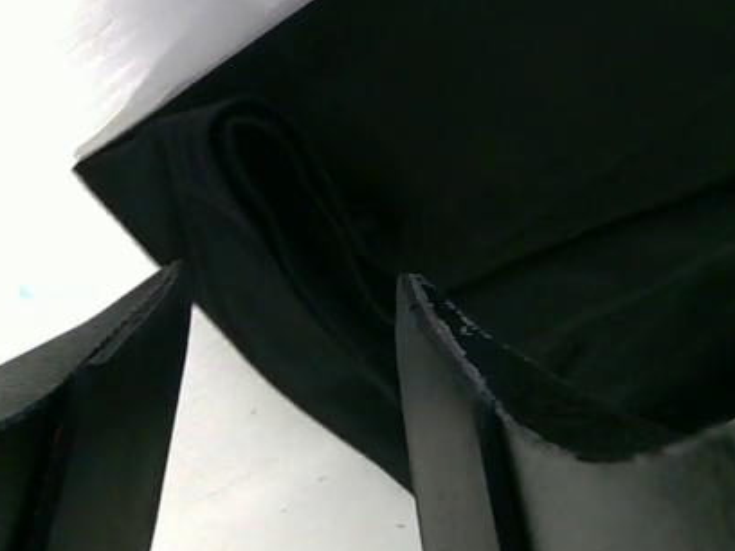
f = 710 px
How far forward until the jaws are level with the dark fabric at <600, 103>? Reply in plain English.
Answer: Close to 8.2 cm.
Relative to my fingertips, how far to the side is the dark fabric at <600, 103>? Reply in plain English.
Answer: 9.2 cm right or so.
